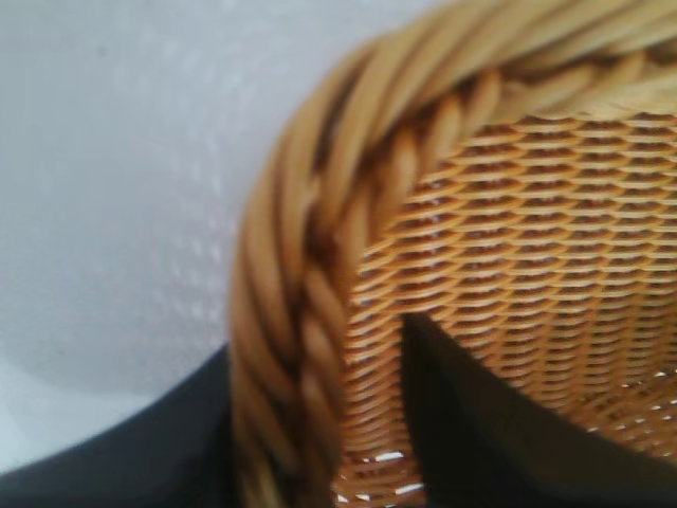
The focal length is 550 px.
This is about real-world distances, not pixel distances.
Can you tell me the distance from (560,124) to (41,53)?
13.9 centimetres

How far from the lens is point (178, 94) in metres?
0.140

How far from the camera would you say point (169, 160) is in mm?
146

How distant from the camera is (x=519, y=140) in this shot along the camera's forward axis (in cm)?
16.2

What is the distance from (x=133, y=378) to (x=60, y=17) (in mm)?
102

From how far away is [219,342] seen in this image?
0.173 meters

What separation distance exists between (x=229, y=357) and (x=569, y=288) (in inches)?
5.42

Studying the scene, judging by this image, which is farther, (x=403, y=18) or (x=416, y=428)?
(x=403, y=18)

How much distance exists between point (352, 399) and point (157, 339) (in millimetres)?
63

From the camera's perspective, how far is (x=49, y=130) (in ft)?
0.437

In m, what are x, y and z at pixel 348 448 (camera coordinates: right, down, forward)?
(0.001, 0.070, 0.185)

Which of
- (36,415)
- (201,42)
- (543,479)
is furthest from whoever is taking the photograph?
(36,415)

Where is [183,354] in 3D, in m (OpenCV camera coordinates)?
(-0.050, 0.036, 0.170)

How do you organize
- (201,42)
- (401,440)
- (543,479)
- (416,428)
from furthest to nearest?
(401,440), (201,42), (416,428), (543,479)

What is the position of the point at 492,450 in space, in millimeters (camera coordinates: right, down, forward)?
(18, 25, 66)

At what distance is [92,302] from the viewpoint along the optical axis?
0.154 metres

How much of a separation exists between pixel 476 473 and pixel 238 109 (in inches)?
4.36

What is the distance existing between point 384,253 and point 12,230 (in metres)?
0.098

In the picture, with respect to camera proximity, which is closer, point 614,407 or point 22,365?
point 22,365

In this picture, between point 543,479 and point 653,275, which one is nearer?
point 543,479

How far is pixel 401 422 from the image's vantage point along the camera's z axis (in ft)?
0.616

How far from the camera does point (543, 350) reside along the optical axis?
0.199m

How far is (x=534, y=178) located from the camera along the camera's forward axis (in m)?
0.168
